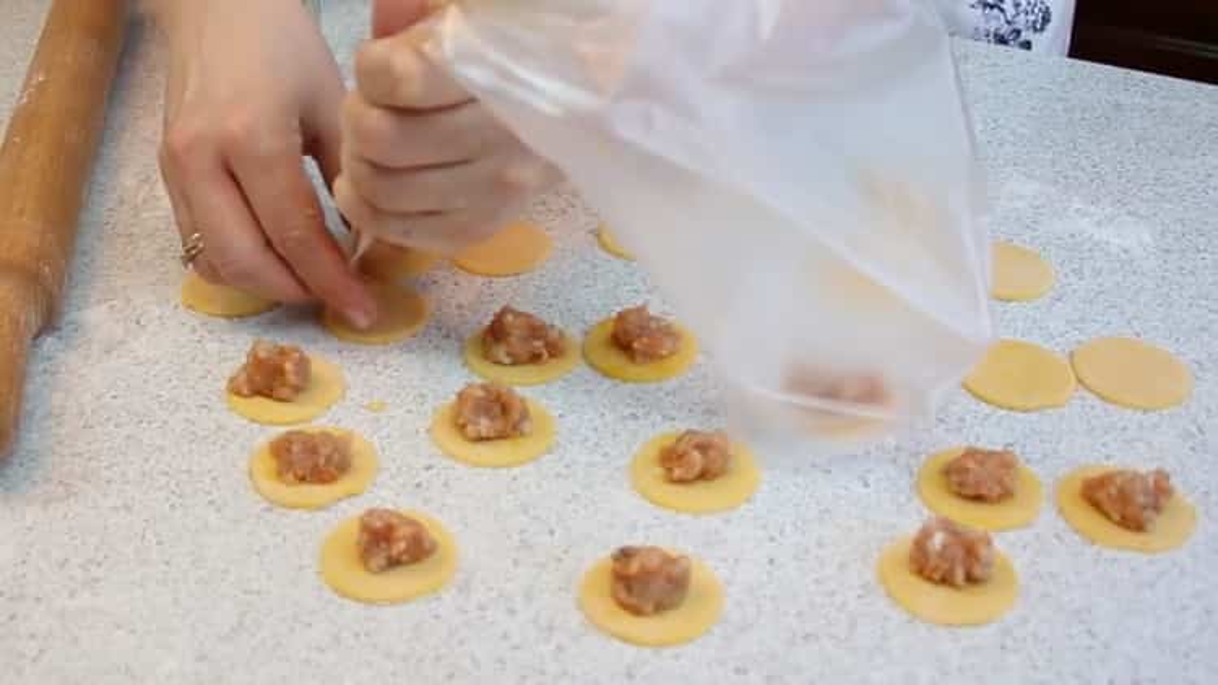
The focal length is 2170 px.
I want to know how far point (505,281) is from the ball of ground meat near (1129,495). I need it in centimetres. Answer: 26.9 centimetres.
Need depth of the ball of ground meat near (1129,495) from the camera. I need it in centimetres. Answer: 77.2 centimetres.
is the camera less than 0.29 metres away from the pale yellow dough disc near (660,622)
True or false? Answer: False.
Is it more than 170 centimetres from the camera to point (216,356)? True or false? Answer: False.
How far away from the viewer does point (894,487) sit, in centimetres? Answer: 79.0 centimetres.
